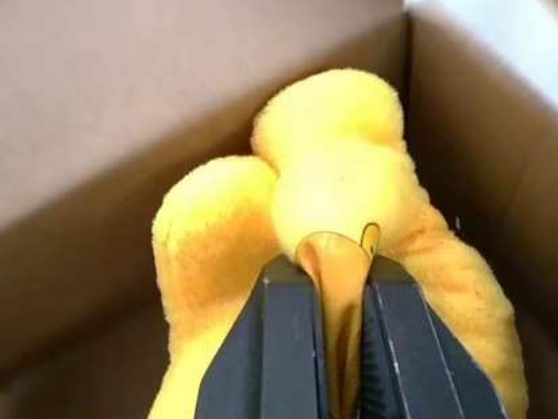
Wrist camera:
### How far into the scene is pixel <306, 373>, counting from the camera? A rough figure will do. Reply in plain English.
Seen from the camera, pixel <306, 373> lies at a depth of 6 cm.

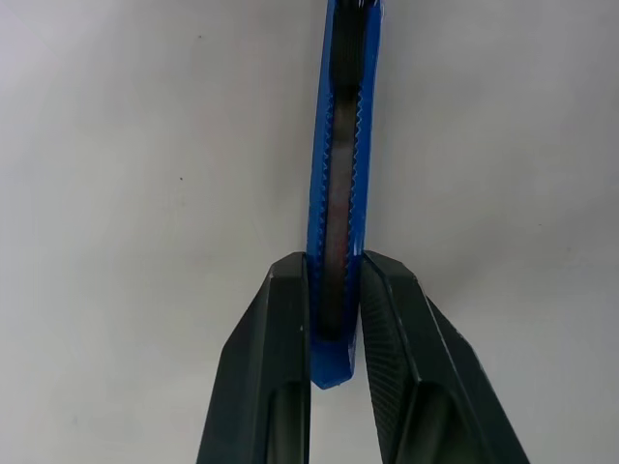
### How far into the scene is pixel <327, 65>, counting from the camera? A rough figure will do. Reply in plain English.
Seen from the camera, pixel <327, 65> lies at a depth of 10 cm.

